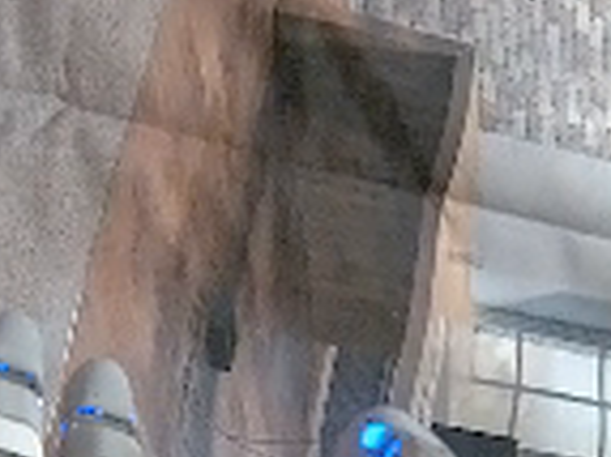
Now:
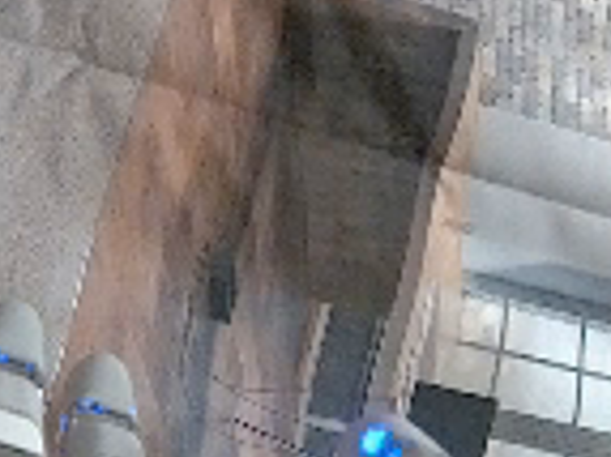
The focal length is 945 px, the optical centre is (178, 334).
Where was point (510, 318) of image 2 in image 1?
[525, 352]
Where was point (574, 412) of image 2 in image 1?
[599, 448]
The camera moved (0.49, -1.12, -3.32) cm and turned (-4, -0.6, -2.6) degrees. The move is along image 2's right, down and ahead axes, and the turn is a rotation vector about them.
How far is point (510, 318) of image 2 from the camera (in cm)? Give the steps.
Same point in image 1: (525, 352)
Lens distortion: small
Corrected for the turn = (525, 352) rotated by (4, 0.6, 2.6) degrees = (537, 302)
Disparity in x = 537 - 510 = 27 px
Pixels from centre = 537 - 178 = 359 px
Depth = (focal length · move right - pixels from centre · move ahead) / disparity = (945 · 0.49 - 359 · (-3.32)) / 27 = (463.05 - (-1191.88)) / 27 = 1654.93 / 27 = 61.3 cm
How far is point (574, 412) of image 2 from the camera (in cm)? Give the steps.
Same point in image 1: (599, 448)
Lens distortion: small, but non-square pixels can throw off triangulation
Depth ≈ 61.1 cm
